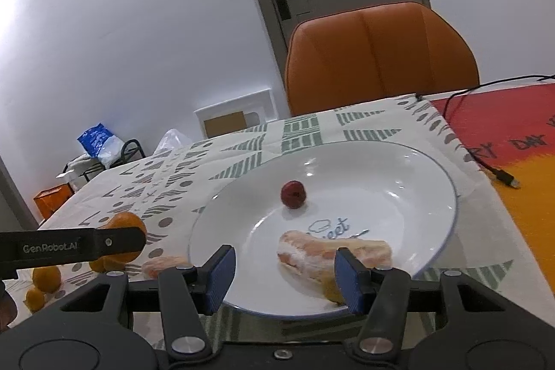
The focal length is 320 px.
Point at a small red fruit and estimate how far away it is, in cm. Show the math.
Position in the image: (294, 195)
Edge pixels: (293, 180), (293, 208)
Size in pixels = 208 − 180 = 28 px
Actual size ≈ 2.7 cm
Distance from the camera = focal length × actual size / size in pixels = 320 × 2.7 / 28 = 30.9 cm
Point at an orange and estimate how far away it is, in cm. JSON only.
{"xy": [46, 279], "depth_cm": 28.6}
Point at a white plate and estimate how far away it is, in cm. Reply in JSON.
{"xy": [387, 189], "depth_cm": 27.6}
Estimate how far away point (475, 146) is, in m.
0.327
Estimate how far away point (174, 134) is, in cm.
177.3
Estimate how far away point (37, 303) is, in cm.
26.3
